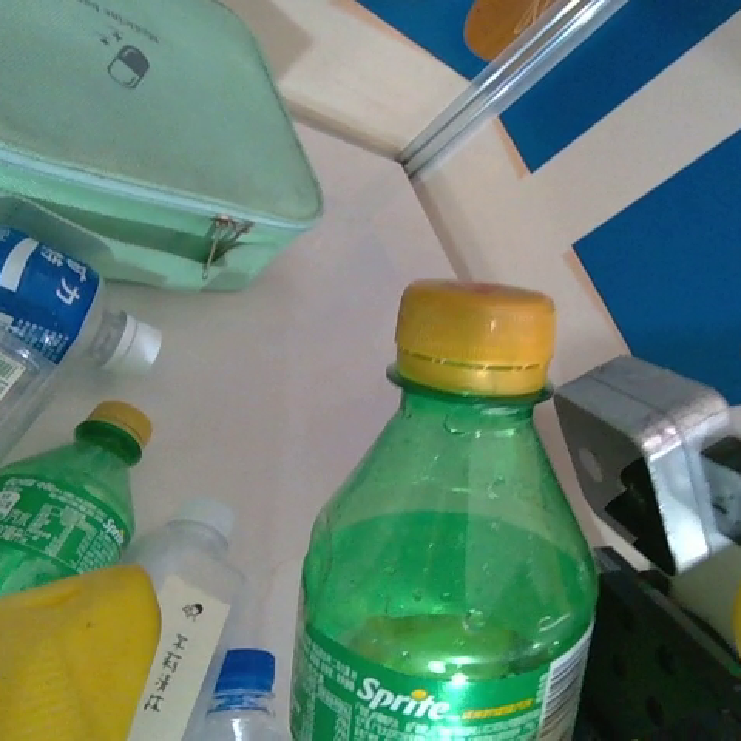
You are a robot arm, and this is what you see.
Suppose the green Sprite bottle located at (450,595) is pushed on its right side, camera view. Does it slide toward the yellow cap located at (122,416)? Return JSON.
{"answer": "yes"}

If an ultrasonic sensor beside the lens pinged both, which echo would return first: the green Sprite bottle located at (450,595) or the yellow cap located at (122,416)? Return JSON.
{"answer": "the green Sprite bottle"}

If you listed the objects in the order a Hebrew reader scans a line, which comes last, the green Sprite bottle located at (450,595) or the yellow cap located at (122,416)? Return JSON.
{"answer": "the yellow cap"}

Suppose you tipped the photo onto its side so its top edge faced right. Which of the green Sprite bottle located at (450,595) or the yellow cap located at (122,416) would sit nearer the left edge? Return JSON.
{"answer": "the green Sprite bottle"}

